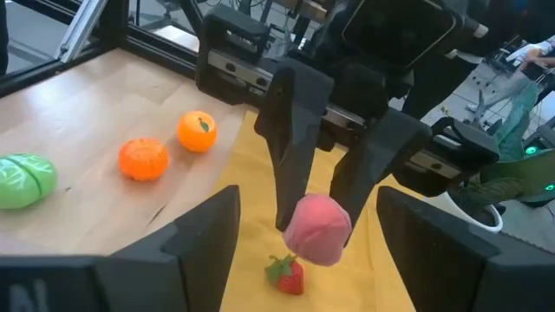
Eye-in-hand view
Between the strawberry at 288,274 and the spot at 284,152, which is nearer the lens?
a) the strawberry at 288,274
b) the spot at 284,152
b
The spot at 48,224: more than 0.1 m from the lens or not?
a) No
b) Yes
b
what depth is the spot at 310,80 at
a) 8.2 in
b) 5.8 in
b
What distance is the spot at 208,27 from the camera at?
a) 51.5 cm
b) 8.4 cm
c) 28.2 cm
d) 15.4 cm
d
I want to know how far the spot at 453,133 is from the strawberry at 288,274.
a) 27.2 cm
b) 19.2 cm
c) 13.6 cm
b
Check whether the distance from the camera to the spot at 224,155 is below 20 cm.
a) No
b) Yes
a
